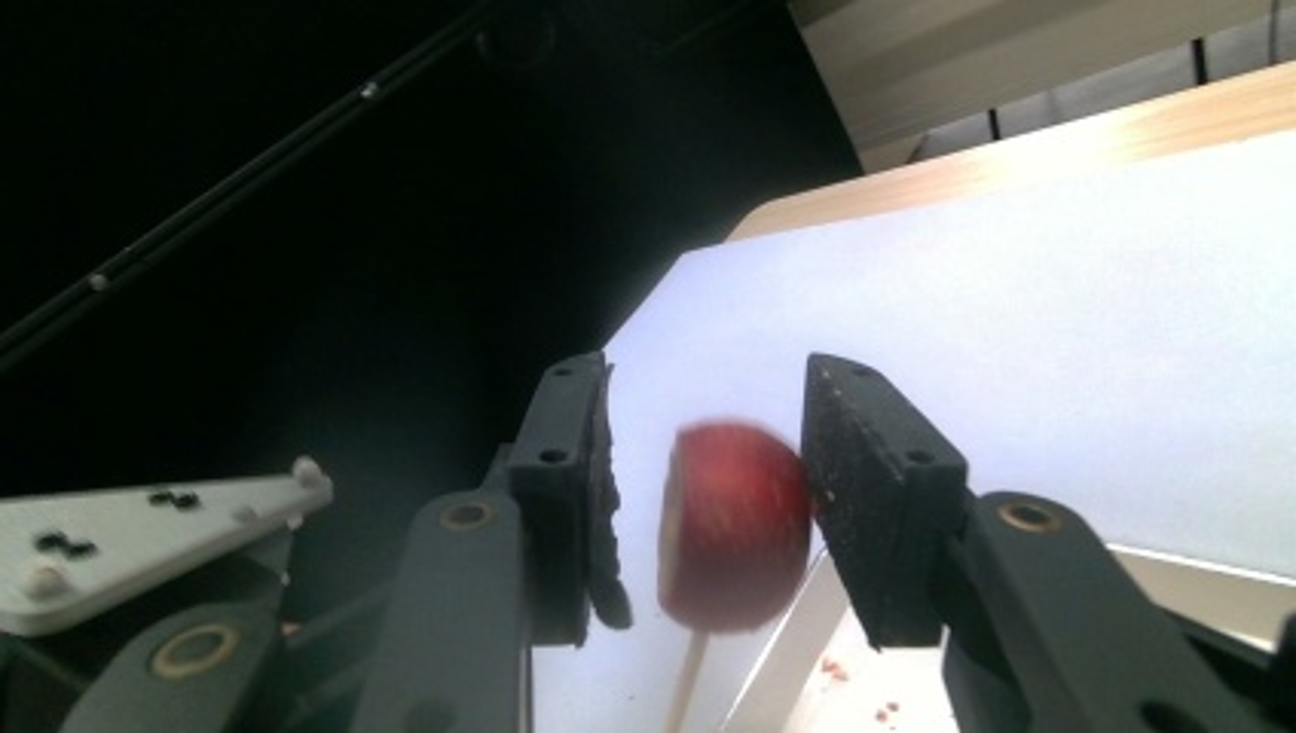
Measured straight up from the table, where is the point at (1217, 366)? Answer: 0.0 in.
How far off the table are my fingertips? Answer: 5.6 in.
